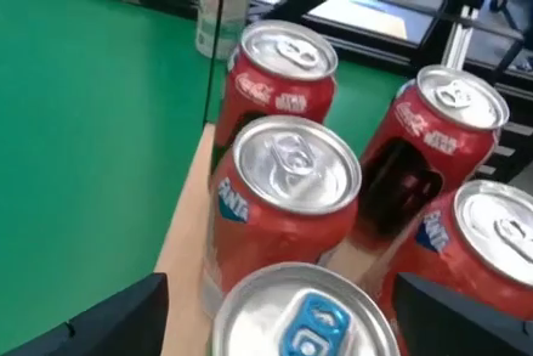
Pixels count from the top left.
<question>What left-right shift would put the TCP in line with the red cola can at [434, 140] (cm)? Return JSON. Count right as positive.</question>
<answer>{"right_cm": 9.3}</answer>
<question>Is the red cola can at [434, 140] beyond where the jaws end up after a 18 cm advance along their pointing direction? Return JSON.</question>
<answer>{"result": false}</answer>
